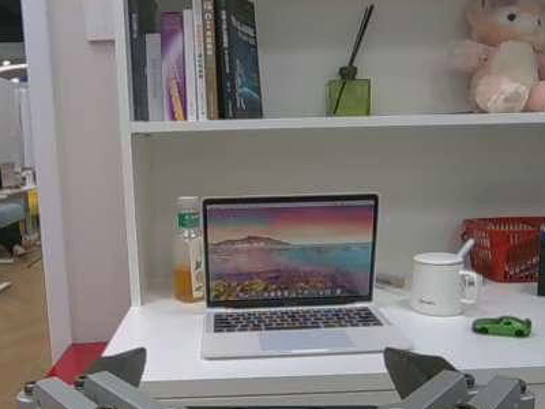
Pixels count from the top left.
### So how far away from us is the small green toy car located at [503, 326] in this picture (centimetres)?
83 cm

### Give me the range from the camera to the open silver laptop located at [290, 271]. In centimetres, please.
94 cm

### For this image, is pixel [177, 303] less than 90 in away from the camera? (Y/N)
Y

